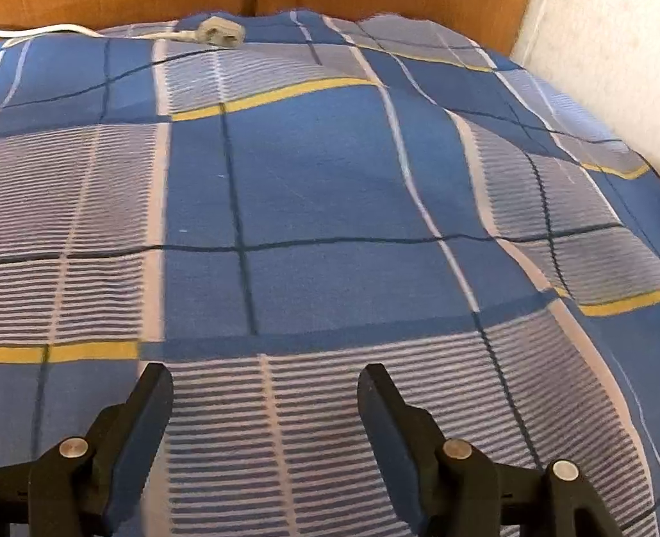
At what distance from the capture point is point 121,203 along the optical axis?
162 millimetres

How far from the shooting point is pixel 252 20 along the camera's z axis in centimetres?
34.8

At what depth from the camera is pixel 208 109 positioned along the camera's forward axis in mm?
214

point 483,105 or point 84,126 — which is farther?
point 483,105

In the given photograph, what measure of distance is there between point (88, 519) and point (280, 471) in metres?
0.064

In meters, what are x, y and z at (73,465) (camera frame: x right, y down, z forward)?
(-0.049, 0.040, 0.059)

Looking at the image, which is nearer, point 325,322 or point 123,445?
point 123,445

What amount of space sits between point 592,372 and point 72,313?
20.5 cm

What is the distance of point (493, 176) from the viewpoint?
20.2cm

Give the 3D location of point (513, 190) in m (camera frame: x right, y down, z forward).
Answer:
(0.104, -0.042, 0.201)

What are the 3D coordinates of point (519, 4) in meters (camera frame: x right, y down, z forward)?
(0.287, -0.364, 0.419)

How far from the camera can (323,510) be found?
0.101 m

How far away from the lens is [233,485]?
100 millimetres

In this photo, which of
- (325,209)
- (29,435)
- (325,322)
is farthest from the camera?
(325,209)

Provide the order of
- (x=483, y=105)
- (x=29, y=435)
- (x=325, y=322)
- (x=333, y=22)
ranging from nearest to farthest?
(x=29, y=435) < (x=325, y=322) < (x=483, y=105) < (x=333, y=22)

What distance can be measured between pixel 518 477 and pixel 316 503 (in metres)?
0.059

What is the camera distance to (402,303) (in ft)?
0.517

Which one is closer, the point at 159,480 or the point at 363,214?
the point at 159,480

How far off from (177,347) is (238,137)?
0.423 feet

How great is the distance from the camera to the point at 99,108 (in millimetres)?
207

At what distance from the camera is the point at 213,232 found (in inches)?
6.34

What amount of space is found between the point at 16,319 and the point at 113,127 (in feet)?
0.433

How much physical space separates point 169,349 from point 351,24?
1.327ft
